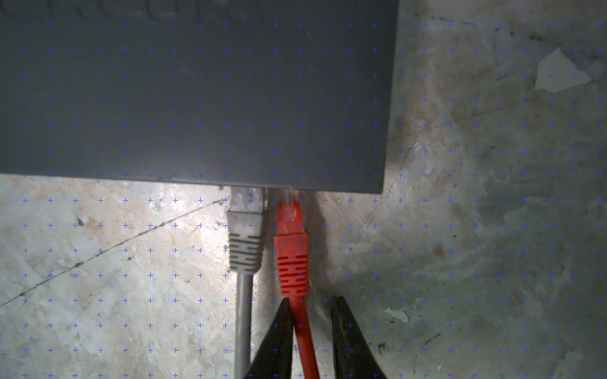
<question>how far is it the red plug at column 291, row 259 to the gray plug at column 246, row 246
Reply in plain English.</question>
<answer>distance from the red plug at column 291, row 259 to the gray plug at column 246, row 246 is roughly 0.7 inches</answer>
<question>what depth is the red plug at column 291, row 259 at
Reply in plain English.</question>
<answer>Seen from the camera, the red plug at column 291, row 259 lies at a depth of 3.3 inches.</answer>
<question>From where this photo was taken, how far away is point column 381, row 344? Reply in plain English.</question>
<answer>The estimated depth of point column 381, row 344 from the camera is 3.9 inches.</answer>
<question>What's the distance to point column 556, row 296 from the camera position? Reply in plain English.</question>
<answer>In camera coordinates, point column 556, row 296 has a depth of 3.7 inches.</answer>
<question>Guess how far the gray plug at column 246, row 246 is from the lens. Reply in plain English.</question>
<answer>Seen from the camera, the gray plug at column 246, row 246 lies at a depth of 3.0 inches.</answer>
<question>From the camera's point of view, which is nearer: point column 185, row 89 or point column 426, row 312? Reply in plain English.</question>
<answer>Comparing point column 185, row 89 and point column 426, row 312, the smaller distance from the camera belongs to point column 185, row 89.</answer>
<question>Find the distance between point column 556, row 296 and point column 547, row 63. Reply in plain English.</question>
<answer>The 3D distance between point column 556, row 296 and point column 547, row 63 comes to 3.6 inches.</answer>
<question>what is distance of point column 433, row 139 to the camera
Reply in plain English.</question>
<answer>Point column 433, row 139 lies at roughly 3.4 inches from the camera.</answer>
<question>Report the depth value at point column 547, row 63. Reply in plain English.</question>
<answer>In this image, the depth of point column 547, row 63 is roughly 3.3 inches.</answer>
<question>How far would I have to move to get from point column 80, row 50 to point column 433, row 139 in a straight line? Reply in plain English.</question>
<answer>A straight line from point column 80, row 50 to point column 433, row 139 would be 4.9 inches long.</answer>
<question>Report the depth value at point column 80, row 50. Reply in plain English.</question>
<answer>From the lens, point column 80, row 50 is about 2.6 inches away.</answer>
